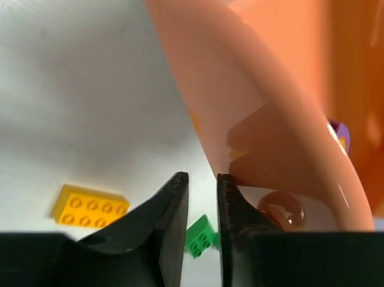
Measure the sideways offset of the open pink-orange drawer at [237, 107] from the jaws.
0.013 m right

